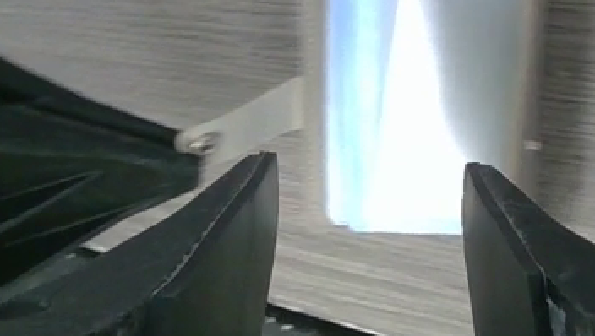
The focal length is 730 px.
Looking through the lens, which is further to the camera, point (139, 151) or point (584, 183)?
point (584, 183)

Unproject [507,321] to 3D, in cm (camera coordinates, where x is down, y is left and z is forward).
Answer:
(2.0, -2.7, 9.4)

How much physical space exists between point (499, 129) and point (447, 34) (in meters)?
0.039

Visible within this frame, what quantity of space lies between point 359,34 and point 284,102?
43mm

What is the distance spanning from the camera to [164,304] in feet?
0.260

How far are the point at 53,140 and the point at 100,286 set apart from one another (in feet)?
0.447

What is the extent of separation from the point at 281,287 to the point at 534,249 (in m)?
0.260

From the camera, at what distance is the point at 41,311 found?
0.250 feet

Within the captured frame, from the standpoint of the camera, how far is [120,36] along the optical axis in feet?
1.179

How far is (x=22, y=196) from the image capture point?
0.741 feet

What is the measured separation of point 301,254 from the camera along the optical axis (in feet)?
1.102

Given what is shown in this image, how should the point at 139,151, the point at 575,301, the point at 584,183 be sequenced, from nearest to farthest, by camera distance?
the point at 575,301 → the point at 139,151 → the point at 584,183

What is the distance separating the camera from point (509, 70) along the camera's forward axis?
9.65 inches

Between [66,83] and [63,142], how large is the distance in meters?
0.183

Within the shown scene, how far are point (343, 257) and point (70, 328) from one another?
26.0 centimetres

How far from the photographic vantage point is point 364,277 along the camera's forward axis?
0.321m

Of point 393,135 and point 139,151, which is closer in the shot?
point 139,151

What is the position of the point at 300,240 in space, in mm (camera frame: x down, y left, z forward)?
(32, -2, 334)

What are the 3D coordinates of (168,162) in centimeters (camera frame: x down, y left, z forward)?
(-0.2, 4.1, 24.3)

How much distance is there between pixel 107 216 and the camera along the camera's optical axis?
0.815 ft

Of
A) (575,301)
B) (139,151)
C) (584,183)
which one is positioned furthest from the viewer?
(584,183)

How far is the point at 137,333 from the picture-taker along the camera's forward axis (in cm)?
7.0
